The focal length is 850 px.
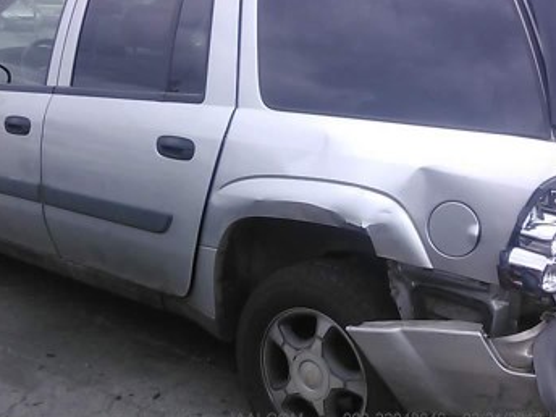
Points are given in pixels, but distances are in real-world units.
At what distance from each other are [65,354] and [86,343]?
0.15 m

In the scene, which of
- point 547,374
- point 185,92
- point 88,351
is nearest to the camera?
point 547,374

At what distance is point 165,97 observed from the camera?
11.5 feet

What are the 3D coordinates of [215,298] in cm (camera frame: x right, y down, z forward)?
(-25, 36, 340)

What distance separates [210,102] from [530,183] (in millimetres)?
1372

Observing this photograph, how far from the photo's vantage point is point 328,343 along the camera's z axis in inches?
120

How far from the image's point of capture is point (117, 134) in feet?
11.9

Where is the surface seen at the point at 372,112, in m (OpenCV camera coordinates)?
(0.32, -0.32, 2.86)

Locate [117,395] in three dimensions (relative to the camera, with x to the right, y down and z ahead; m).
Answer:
(-0.71, 0.83, 3.81)

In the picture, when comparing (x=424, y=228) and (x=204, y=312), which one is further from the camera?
(x=204, y=312)

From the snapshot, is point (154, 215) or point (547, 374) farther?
point (154, 215)

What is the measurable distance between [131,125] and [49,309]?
1641 millimetres

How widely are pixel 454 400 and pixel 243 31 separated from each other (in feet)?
5.22

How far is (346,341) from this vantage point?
3.00m

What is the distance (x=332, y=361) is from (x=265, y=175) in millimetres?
713

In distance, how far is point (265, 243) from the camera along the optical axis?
10.9 feet

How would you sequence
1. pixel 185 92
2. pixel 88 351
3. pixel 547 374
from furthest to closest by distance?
pixel 88 351 > pixel 185 92 > pixel 547 374

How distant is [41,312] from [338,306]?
2384 millimetres

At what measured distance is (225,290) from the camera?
3.39m

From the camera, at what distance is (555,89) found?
2.51 meters

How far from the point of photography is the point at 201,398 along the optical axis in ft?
12.4

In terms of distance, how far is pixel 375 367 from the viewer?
9.16ft

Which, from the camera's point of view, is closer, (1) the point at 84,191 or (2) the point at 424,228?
(2) the point at 424,228
